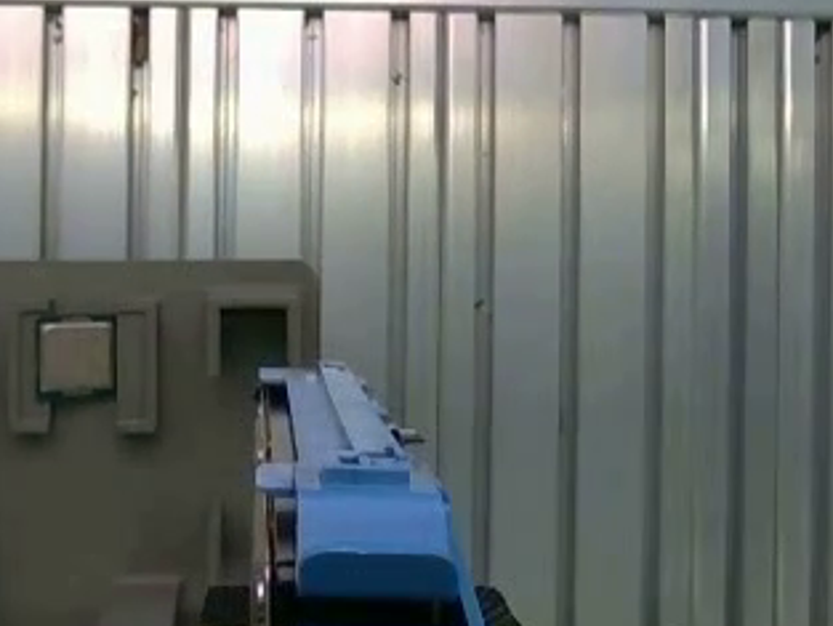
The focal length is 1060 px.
Left/right direction to push the small square chip seen at (73,355) to the disk seen at (336,454): right.
Judged by distance to the camera, the grey fixture seen at (83,480) versus the disk seen at (336,454) is farther.
In the frame, the grey fixture seen at (83,480) relative to the disk seen at (336,454) is on the left.
In this shot, the vertical image direction of the grey fixture seen at (83,480) with respect to the small square chip seen at (73,355) is down.
depth from camera, the disk seen at (336,454) vs the small square chip seen at (73,355): closer
